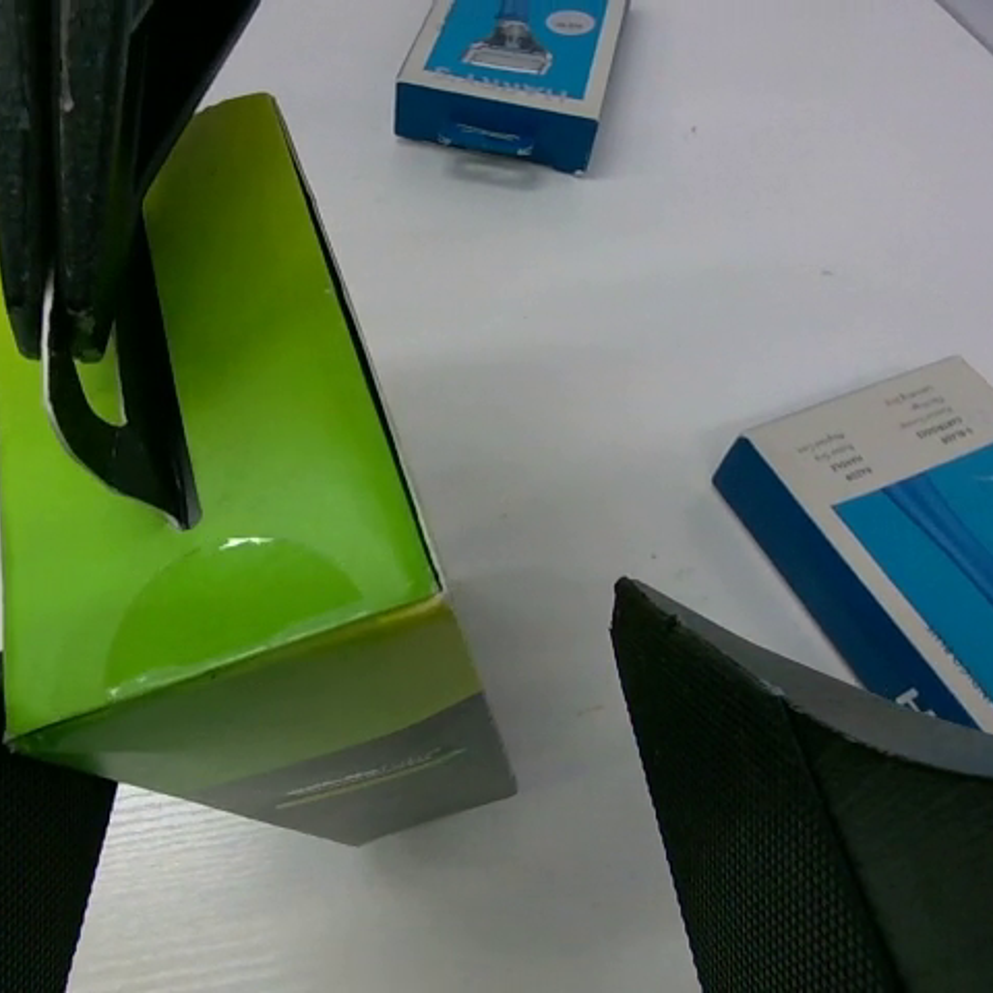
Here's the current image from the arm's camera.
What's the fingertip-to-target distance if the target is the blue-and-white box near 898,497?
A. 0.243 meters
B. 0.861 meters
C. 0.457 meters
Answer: A
